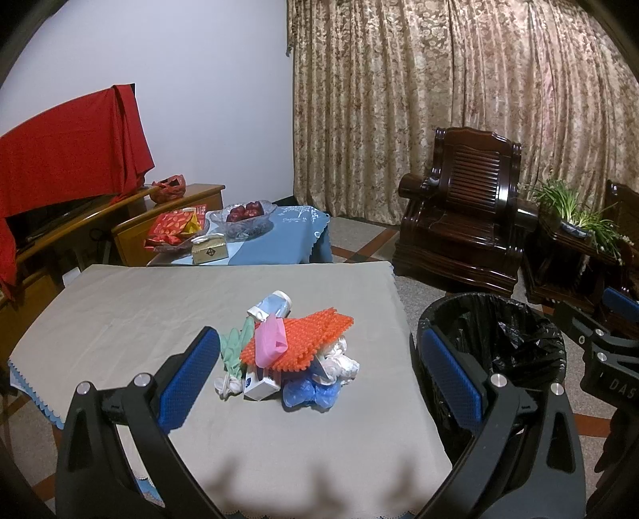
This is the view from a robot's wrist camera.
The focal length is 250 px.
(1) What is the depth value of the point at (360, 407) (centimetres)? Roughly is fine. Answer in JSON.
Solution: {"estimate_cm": 32}
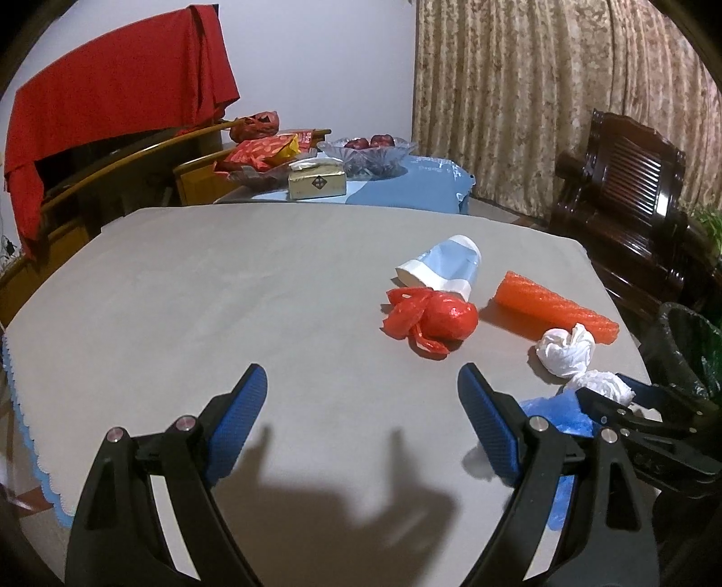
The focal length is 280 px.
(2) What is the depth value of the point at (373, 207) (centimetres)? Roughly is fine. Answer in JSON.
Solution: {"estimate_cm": 49}
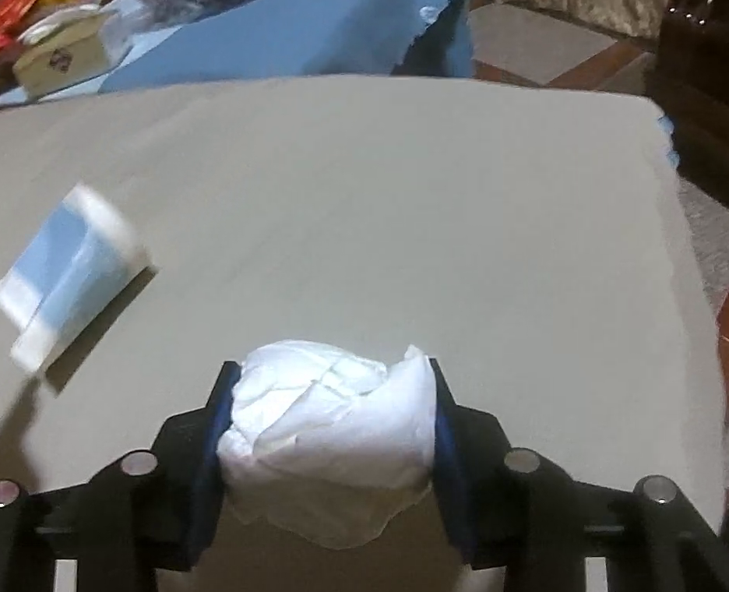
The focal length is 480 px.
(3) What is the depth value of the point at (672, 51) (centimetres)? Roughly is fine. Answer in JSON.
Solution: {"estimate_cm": 76}
